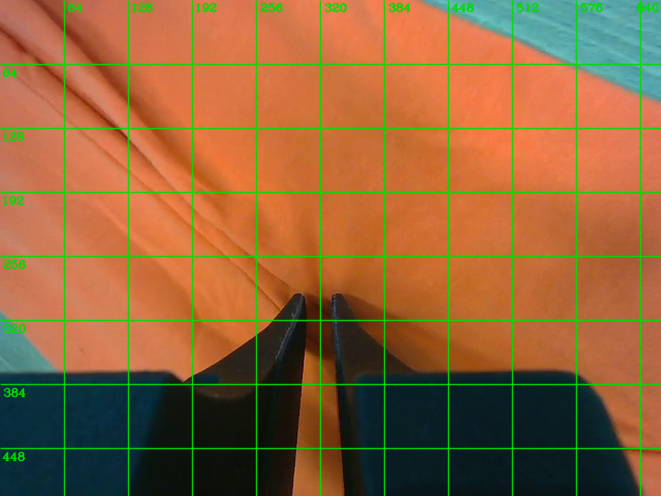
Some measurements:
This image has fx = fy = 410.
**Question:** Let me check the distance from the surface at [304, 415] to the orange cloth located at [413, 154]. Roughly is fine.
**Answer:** 105 millimeters

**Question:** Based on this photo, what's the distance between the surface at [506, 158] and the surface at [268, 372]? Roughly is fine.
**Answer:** 98 millimeters

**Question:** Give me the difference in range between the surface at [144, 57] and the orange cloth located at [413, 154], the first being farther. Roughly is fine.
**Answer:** 33 millimeters

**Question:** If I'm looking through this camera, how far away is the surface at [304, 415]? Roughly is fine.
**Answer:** 155 millimeters

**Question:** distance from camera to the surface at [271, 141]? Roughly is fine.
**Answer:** 148 millimeters

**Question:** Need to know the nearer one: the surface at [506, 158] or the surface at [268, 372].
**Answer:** the surface at [268, 372]

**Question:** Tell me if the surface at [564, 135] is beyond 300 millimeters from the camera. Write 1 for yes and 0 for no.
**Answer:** 0

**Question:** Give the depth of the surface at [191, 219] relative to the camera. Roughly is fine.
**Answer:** 163 millimeters

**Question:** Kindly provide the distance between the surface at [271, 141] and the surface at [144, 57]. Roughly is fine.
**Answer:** 71 millimeters

